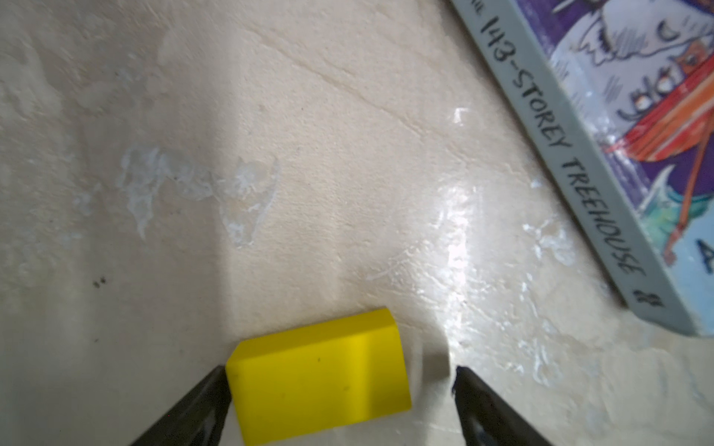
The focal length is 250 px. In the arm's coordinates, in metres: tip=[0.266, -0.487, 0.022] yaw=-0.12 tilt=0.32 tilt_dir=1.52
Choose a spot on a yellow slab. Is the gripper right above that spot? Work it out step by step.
Yellow slab: at (313, 378)
Where the gripper would land: (341, 360)
Gap right in the image ≈ -0.009 m
Gap up in the image ≈ 0.001 m
Image right, in the arm's axes = (cos(yaw), sin(yaw)) = (cos(-0.12), sin(-0.12)) = (0.993, -0.120)
Image up, in the arm's axes = (-sin(yaw), cos(yaw)) = (0.120, 0.993)
Move = gap right * image right + gap up * image up = -0.009 * (0.993, -0.120) + 0.001 * (0.120, 0.993) = (-0.009, 0.002) m
Goal = tip + move = (0.266, -0.487) + (-0.009, 0.002) = (0.257, -0.485) m
Distance to move = sqrt((-0.009)^2 + 0.002^2) = 0.009 m
Lined up (within 0.02 m)? 0.009 < 0.02, so yes
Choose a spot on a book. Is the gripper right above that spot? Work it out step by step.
Book: at (603, 68)
Where the gripper would land: (341, 360)
Gap right in the image ≈ 0.077 m
Gap up in the image ≈ 0.093 m
Image right, in the arm's axes = (cos(yaw), sin(yaw)) = (cos(-0.12), sin(-0.12)) = (0.993, -0.120)
Image up, in the arm's axes = (-sin(yaw), cos(yaw)) = (0.120, 0.993)
Move = gap right * image right + gap up * image up = 0.077 * (0.993, -0.120) + 0.093 * (0.120, 0.993) = (0.088, 0.083) m
Goal = tip + move = (0.266, -0.487) + (0.088, 0.083) = (0.354, -0.404) m
Distance to move = sqrt(0.088^2 + 0.083^2) = 0.121 m
Lined up (within 0.02 m)? 0.121 >= 0.02, so no
